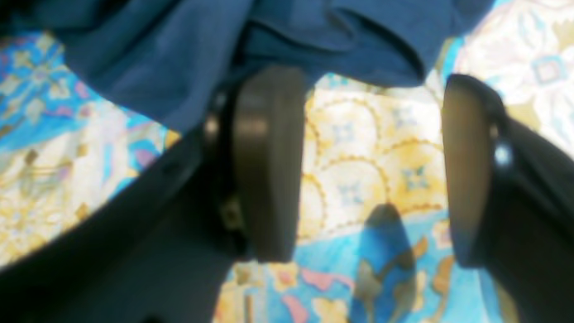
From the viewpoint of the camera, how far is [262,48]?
215 mm

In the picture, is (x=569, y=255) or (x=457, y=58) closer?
(x=569, y=255)

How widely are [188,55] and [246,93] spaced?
137 mm

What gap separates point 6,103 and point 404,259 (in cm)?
25.1

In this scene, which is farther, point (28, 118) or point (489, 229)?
point (28, 118)

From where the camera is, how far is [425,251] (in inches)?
6.82

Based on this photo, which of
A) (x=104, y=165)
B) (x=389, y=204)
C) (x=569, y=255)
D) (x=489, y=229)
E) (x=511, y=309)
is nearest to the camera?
(x=569, y=255)

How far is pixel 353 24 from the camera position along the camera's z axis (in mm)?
185

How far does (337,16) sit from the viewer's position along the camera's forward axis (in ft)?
0.615

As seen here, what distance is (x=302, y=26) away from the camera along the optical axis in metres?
0.200

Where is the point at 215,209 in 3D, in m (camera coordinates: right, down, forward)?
(-0.013, 0.009, 0.092)

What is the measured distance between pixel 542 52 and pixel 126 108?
21.0cm

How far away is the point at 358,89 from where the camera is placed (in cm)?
20.4

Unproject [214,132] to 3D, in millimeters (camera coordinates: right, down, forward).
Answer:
(-13, -6, 87)

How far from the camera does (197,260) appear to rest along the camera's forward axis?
0.283 ft

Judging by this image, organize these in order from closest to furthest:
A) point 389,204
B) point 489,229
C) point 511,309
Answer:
point 489,229 → point 511,309 → point 389,204

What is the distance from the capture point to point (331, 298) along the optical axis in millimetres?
184

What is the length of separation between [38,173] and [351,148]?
0.174m

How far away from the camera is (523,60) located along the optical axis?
0.177m

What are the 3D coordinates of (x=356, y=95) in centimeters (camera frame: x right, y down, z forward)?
(3.2, -3.0, 20.4)

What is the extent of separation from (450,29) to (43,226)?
0.731 ft

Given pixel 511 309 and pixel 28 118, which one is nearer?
pixel 511 309

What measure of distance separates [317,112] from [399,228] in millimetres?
66
